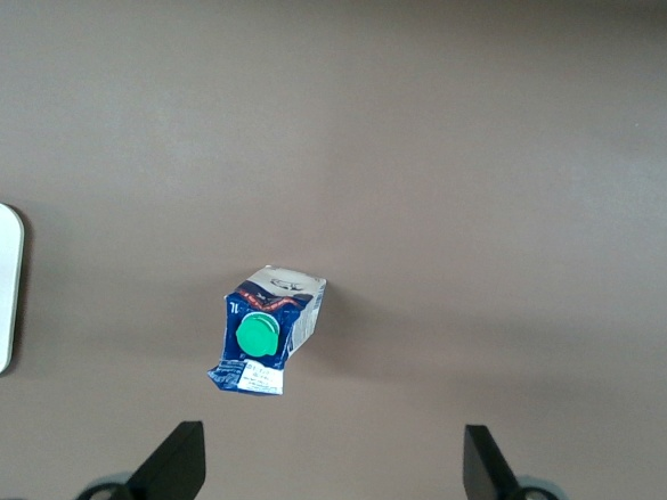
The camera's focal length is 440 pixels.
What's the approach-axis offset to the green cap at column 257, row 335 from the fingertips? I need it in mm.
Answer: 181 mm or so.
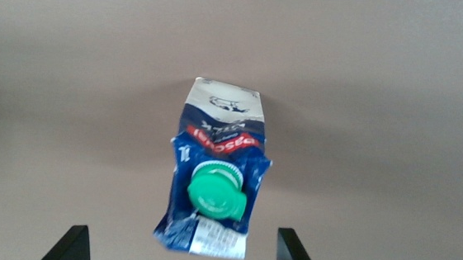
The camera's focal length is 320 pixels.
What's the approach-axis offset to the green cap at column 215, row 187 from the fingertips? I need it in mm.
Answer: 26 mm or so.
